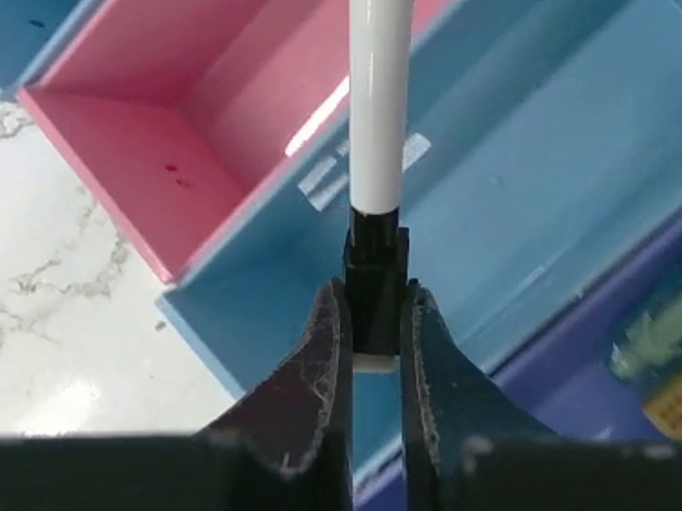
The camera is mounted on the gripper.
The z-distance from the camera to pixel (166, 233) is 21.1 centimeters.
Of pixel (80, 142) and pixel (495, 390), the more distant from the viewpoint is pixel (80, 142).
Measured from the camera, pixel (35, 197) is 30.8 centimeters away.
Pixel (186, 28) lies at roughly 23.5 centimeters from the camera.
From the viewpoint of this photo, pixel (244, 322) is 21.8 centimeters away.
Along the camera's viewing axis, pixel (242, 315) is 21.9 centimeters out.
